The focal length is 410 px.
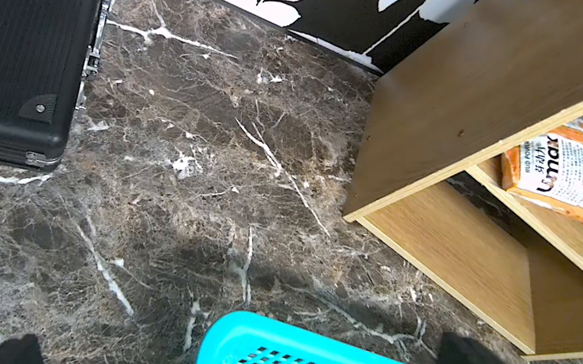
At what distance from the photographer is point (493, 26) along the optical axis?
1.547ft

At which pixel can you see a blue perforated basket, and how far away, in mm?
(300, 339), 289 mm

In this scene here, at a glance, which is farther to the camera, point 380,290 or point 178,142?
point 380,290

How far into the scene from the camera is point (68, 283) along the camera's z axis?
0.32m

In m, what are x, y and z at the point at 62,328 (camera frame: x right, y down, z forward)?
(-0.176, 0.103, 0.309)

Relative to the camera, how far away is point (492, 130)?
1.243ft

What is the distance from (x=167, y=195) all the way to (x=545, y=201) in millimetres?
346

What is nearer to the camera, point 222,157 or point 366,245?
point 222,157

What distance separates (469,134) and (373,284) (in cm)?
19.8

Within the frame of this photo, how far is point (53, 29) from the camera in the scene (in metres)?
0.32

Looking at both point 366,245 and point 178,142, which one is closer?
point 178,142

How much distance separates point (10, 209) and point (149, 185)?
11.8 centimetres

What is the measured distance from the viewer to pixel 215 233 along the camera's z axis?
412 millimetres

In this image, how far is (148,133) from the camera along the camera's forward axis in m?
0.41

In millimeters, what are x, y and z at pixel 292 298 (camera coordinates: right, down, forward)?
(-2, 108, 439)

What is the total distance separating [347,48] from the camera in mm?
678

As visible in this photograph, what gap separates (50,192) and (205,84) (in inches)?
8.24

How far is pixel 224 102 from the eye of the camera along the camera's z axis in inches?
18.85
